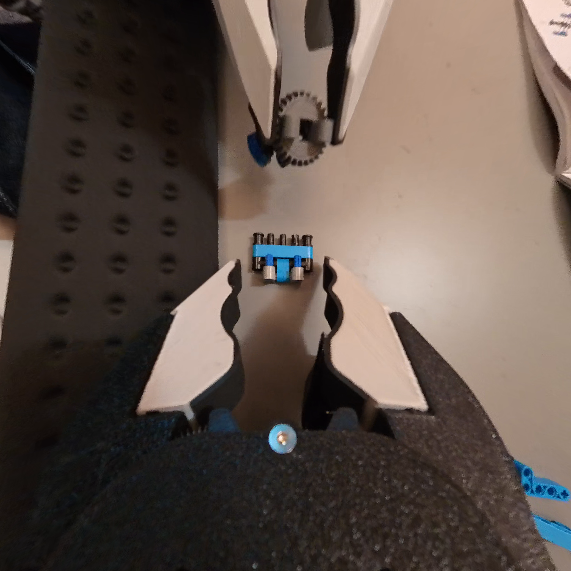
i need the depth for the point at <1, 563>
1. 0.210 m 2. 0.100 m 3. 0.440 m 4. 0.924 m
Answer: 2
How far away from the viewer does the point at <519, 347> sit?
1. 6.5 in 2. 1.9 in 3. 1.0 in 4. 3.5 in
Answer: 1
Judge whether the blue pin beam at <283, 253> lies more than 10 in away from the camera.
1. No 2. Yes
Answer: 1
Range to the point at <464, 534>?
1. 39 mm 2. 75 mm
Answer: 1
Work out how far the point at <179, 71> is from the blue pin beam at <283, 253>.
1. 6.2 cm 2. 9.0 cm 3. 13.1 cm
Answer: 3
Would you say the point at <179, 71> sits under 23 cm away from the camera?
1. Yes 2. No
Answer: 1
